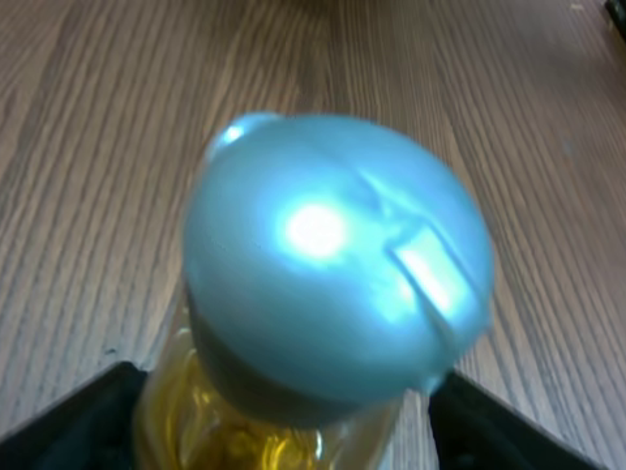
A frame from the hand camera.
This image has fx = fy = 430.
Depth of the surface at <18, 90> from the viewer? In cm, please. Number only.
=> 24.8
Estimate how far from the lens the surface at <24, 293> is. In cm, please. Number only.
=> 18.6
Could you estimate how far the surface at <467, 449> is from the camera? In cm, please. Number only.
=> 8.0
